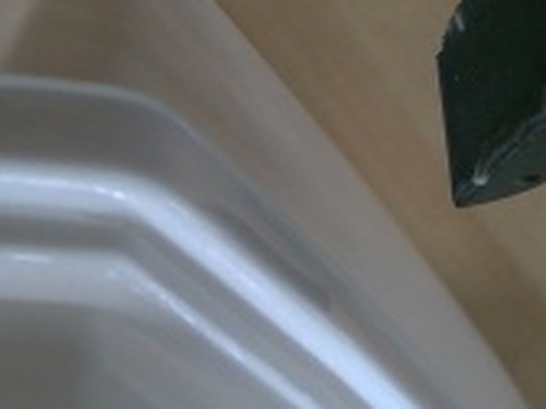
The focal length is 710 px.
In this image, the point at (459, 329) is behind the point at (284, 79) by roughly 0.032 metres.
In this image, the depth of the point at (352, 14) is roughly 0.178 metres.
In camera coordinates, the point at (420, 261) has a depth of 0.219 metres.
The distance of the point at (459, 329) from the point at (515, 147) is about 0.146 metres.
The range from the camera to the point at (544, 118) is 0.075 metres.
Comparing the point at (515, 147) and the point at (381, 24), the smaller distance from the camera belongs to the point at (515, 147).
